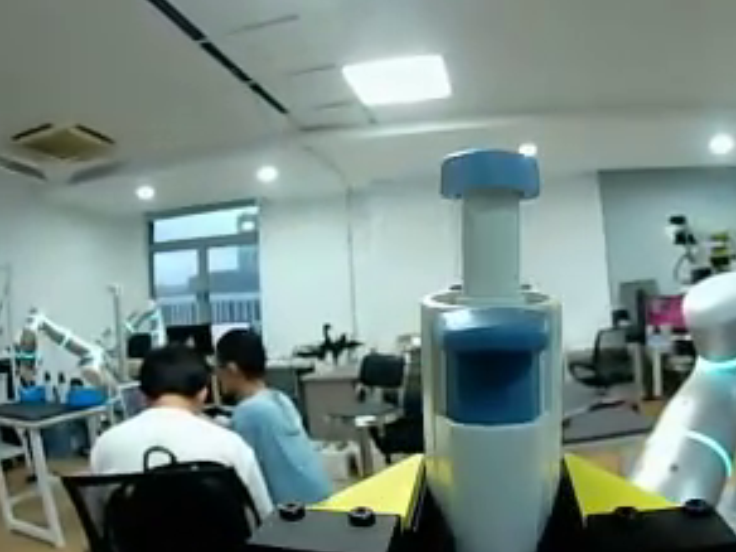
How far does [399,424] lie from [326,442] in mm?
1373

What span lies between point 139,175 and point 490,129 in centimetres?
297.9

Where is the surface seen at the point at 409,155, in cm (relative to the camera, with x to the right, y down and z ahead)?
(34.2, -104.2, 454.1)

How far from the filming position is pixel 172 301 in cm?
598.2

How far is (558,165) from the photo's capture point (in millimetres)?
4876

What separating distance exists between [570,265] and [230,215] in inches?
144.99

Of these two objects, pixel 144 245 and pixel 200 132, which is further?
pixel 144 245

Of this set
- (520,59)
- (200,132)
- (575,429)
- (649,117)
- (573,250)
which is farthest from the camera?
(573,250)

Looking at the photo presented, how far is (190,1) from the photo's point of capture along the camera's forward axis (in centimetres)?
214.3

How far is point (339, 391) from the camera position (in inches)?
161.57

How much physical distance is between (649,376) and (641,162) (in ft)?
7.086

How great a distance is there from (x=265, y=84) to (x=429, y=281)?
2691 mm

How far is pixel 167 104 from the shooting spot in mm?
3272

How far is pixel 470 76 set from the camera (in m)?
3.159

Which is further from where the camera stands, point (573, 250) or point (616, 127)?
point (573, 250)

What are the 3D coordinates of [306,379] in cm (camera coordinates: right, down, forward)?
(-50.7, 81.3, 419.7)

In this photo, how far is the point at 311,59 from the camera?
285.9 cm

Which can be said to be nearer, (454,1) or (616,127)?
(454,1)

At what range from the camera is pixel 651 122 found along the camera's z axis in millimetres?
3635

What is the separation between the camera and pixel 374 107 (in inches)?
142.76

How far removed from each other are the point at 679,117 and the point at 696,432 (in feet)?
12.708

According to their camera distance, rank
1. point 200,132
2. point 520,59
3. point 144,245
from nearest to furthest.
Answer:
point 520,59, point 200,132, point 144,245

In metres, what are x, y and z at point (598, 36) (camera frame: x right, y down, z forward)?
(1.224, -1.342, 2.549)
